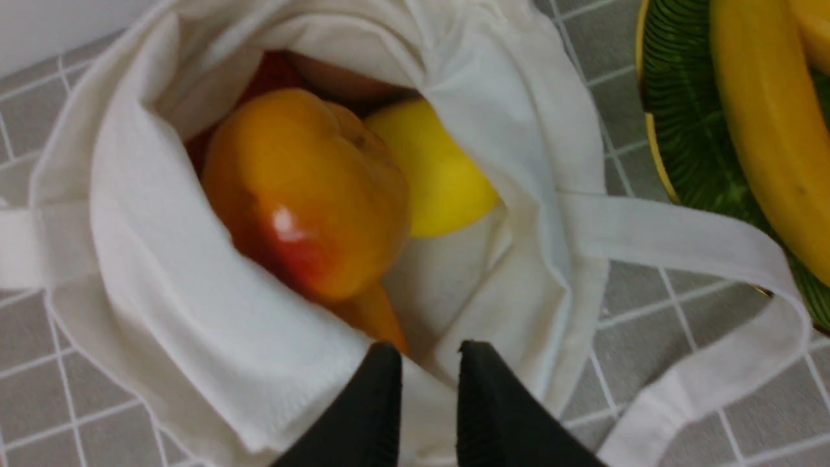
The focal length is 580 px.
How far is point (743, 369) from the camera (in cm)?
25.6
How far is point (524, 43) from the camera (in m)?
0.23
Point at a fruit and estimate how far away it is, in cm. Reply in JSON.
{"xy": [454, 196], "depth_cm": 25.3}
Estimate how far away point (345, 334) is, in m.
0.20
